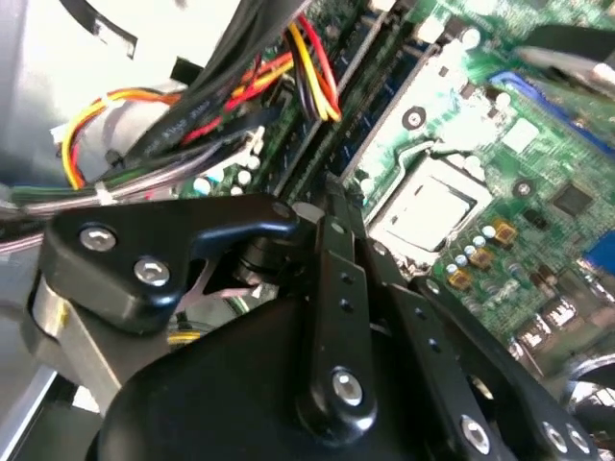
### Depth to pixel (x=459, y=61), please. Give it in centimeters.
approx. 16.2 cm

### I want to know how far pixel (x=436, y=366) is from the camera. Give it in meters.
approx. 0.076 m

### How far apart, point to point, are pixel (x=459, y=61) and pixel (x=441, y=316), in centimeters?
approx. 11.4 cm

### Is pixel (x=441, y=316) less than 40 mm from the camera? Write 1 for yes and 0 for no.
0

